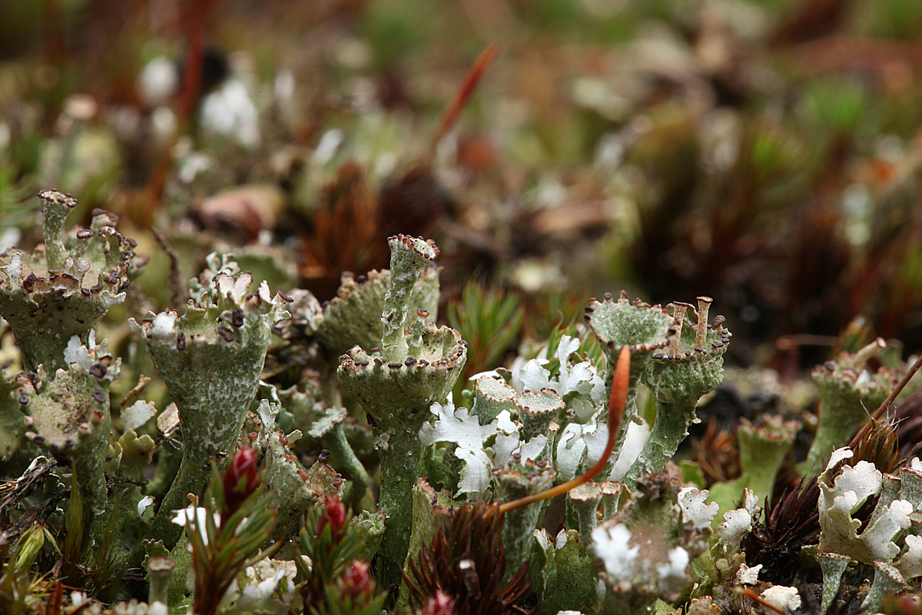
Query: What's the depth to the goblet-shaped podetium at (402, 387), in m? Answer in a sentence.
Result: Relative to the camera, the goblet-shaped podetium at (402, 387) sits at a depth of 0.077 metres.
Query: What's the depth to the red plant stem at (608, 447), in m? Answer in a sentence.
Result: Relative to the camera, the red plant stem at (608, 447) sits at a depth of 0.074 metres.
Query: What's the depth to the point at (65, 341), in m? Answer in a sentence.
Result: Relative to the camera, the point at (65, 341) sits at a depth of 0.081 metres.
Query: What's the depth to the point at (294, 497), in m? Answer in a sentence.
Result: Relative to the camera, the point at (294, 497) sits at a depth of 0.079 metres.
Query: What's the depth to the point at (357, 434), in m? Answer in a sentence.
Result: Relative to the camera, the point at (357, 434) sits at a depth of 0.091 metres.
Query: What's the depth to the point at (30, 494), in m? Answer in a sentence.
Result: Relative to the camera, the point at (30, 494) sits at a depth of 0.081 metres.
